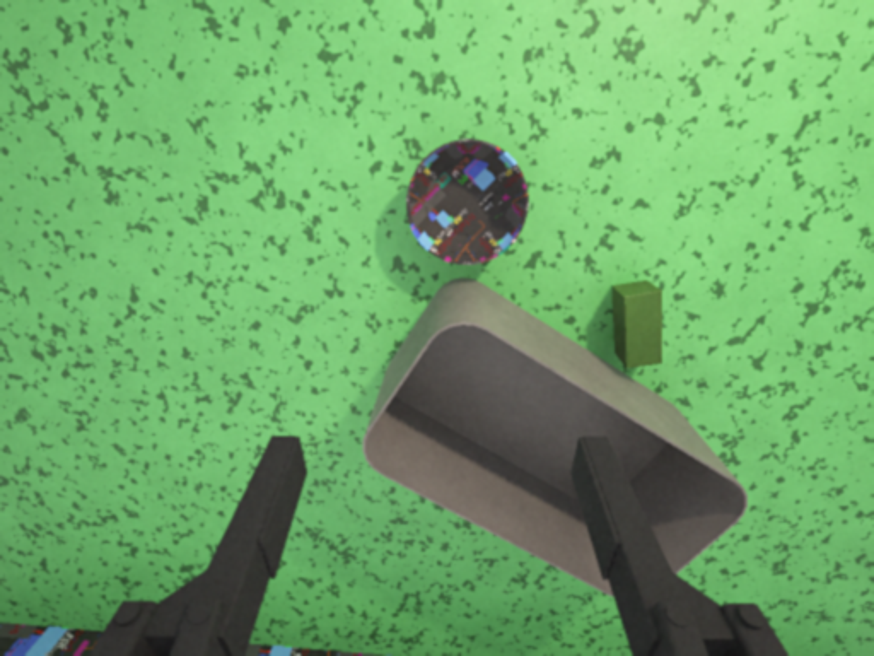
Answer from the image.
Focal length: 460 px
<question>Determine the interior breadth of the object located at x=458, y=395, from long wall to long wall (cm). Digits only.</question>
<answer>14.5</answer>
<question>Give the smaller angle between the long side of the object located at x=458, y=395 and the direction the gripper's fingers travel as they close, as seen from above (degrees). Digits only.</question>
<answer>32</answer>
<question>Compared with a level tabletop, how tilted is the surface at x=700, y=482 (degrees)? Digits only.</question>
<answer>90</answer>
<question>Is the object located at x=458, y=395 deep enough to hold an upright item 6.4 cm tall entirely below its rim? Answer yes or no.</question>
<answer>yes</answer>
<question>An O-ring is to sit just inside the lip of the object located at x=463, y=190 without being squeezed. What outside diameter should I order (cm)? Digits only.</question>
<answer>9.3</answer>
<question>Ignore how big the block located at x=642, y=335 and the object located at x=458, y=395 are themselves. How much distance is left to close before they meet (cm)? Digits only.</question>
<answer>1.1</answer>
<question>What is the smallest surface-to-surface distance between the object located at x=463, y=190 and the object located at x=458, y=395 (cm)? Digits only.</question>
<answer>2.0</answer>
